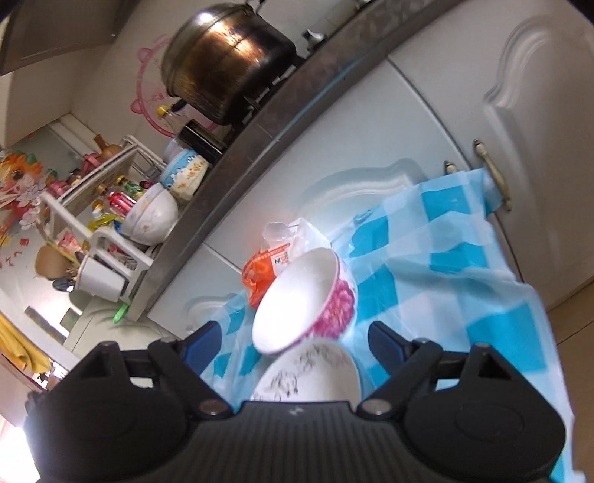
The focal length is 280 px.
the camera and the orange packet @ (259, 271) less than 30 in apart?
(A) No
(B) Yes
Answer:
B
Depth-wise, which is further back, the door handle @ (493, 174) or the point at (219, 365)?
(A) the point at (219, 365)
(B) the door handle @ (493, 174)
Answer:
A
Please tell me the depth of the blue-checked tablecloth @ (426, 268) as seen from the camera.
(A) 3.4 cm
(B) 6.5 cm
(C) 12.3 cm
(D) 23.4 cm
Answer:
D
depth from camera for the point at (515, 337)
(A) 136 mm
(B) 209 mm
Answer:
A
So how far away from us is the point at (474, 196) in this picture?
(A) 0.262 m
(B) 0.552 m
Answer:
A
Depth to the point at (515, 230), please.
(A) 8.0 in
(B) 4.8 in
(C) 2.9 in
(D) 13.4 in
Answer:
D
